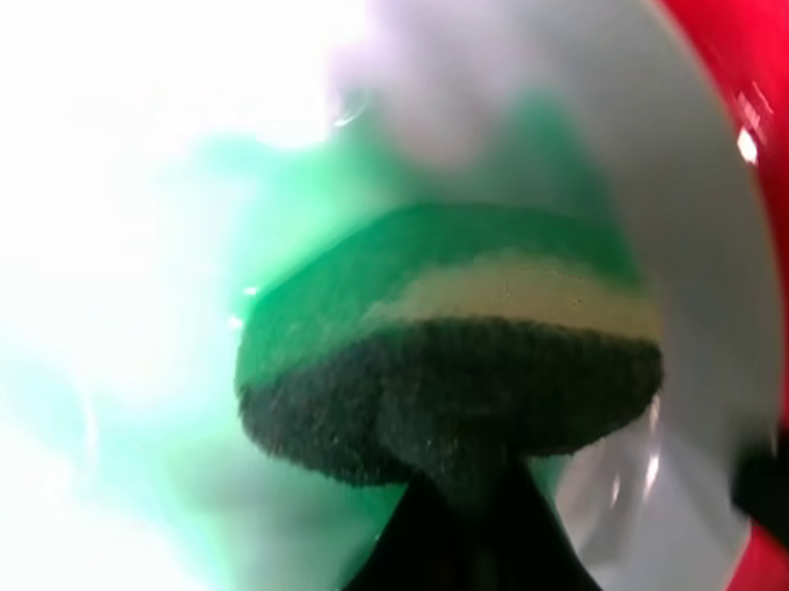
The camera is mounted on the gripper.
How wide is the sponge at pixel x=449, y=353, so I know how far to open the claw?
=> about 42 mm
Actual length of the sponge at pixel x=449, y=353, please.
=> about 66 mm
